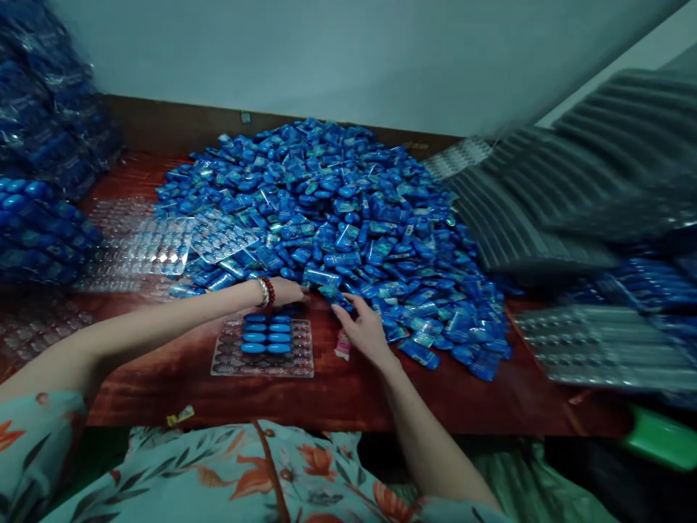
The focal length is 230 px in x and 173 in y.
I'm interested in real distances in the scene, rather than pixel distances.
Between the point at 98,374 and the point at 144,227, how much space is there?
364 millimetres

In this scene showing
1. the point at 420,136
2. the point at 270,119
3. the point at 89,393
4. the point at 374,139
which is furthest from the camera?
the point at 420,136

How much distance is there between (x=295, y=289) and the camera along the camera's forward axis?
0.383m

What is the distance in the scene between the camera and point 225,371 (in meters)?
0.333

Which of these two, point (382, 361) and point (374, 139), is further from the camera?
point (374, 139)

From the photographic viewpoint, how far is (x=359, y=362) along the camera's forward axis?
0.443 meters

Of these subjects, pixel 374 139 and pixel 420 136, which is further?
pixel 420 136

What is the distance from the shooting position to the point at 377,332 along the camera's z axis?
370 millimetres

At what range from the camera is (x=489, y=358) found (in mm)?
537

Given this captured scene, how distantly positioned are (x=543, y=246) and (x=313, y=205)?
0.446 meters

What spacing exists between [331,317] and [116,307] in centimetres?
41.9

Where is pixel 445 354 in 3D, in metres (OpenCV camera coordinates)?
(0.169, 0.232, 0.512)

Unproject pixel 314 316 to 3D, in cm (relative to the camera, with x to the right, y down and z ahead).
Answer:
(-6.8, 14.4, 45.1)

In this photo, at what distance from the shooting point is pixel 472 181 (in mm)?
748

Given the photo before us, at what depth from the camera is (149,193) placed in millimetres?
488

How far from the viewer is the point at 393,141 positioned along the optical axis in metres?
0.782

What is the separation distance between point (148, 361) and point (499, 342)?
635 millimetres

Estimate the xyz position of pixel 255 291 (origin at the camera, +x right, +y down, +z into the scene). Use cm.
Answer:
(-12.9, 5.7, 30.0)

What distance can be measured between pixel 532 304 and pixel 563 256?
182mm

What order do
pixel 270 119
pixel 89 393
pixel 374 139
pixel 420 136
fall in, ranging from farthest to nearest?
pixel 420 136 → pixel 374 139 → pixel 270 119 → pixel 89 393

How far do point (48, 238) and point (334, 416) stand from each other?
0.582 meters

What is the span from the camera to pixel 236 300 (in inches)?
11.04
